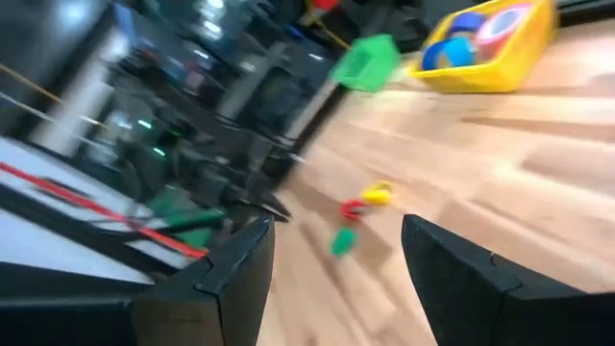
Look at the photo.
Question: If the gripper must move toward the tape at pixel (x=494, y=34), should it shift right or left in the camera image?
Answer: right

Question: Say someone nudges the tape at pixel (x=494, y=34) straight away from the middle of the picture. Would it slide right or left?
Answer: right

